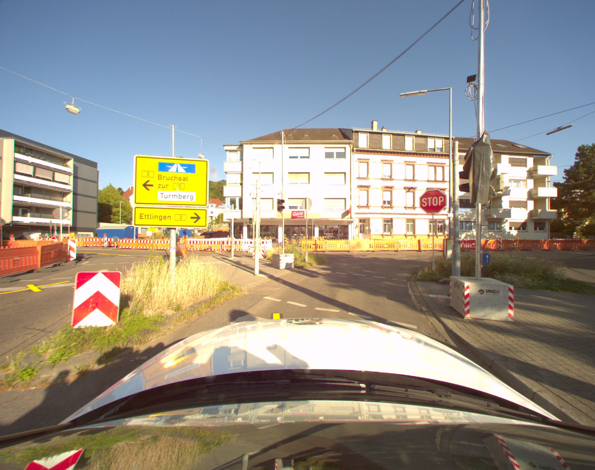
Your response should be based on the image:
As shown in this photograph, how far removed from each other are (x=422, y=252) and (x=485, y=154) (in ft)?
55.9

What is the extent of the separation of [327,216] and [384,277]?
1810cm

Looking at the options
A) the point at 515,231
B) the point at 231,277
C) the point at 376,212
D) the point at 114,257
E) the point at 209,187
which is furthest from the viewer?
the point at 515,231

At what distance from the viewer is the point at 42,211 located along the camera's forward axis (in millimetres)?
32423

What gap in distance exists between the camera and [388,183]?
2645 cm

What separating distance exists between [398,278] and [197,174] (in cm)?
712

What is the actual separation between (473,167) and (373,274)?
17.7ft

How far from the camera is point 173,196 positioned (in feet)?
18.2

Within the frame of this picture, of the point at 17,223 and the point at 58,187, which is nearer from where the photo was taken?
the point at 17,223

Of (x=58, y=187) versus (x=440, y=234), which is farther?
(x=58, y=187)

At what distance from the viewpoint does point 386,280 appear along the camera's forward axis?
7.42 m

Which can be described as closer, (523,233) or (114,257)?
(114,257)

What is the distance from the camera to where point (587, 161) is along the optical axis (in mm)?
31647

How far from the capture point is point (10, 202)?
28.1m

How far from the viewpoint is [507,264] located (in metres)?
7.22

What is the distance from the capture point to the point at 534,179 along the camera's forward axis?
3047cm

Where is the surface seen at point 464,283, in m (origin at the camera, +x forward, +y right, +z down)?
(4.00, 2.92, 0.89)

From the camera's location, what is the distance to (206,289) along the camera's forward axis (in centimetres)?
534

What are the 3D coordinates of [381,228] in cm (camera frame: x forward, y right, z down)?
(2622, 939, -66)

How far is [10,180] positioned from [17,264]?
112ft

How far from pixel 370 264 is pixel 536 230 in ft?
106

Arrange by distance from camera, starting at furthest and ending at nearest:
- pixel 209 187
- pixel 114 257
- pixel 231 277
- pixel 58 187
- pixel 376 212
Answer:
pixel 58 187 → pixel 376 212 → pixel 114 257 → pixel 231 277 → pixel 209 187

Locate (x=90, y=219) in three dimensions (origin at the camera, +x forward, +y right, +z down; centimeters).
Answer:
(3942, -3735, -243)
